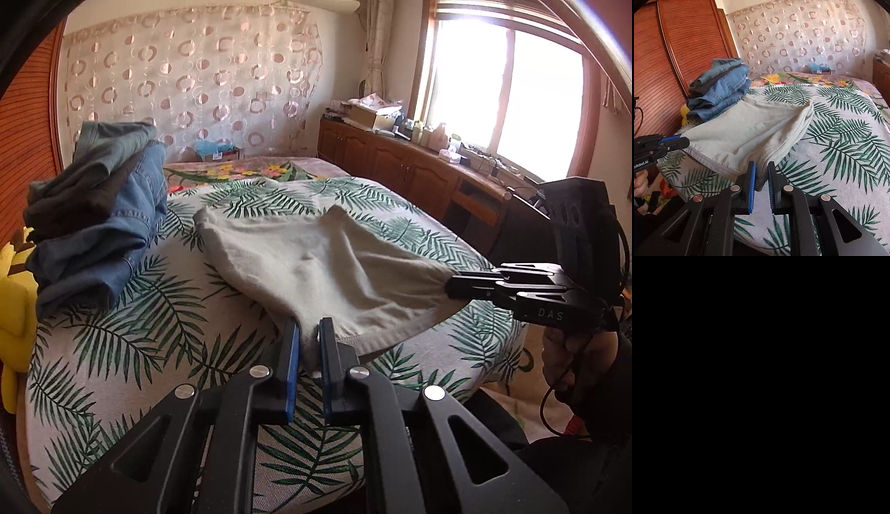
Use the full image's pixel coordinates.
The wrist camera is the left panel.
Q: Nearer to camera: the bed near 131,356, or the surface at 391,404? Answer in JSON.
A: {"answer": "surface at 391,404"}
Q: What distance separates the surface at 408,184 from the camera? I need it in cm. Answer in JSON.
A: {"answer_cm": 144.3}
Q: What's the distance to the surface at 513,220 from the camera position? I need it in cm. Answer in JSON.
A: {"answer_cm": 61.7}
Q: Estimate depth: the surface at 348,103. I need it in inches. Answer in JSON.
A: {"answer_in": 68.3}
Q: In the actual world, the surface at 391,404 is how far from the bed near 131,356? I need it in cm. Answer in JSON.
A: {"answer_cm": 21.9}
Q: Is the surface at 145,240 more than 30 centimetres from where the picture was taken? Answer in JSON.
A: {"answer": false}
